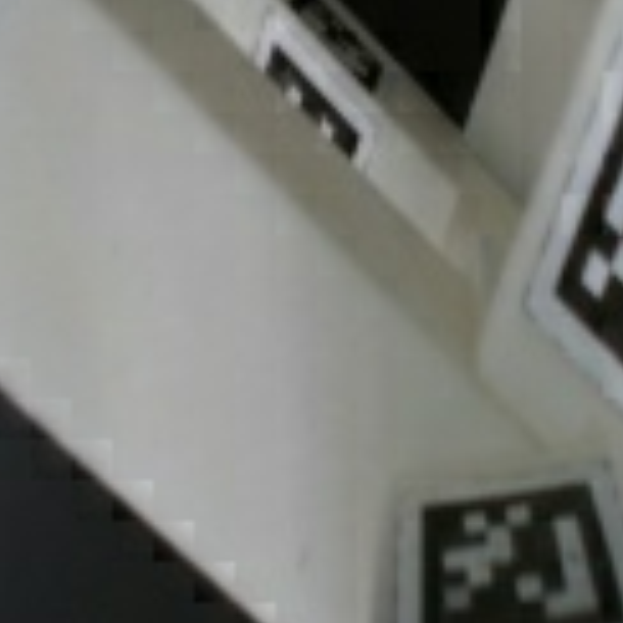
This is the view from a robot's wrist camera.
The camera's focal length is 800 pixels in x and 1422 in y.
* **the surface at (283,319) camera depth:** 103 mm
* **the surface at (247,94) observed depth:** 112 mm
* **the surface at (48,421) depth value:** 109 mm
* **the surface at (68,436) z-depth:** 109 mm
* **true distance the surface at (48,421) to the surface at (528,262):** 63 mm
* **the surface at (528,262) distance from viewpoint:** 99 mm
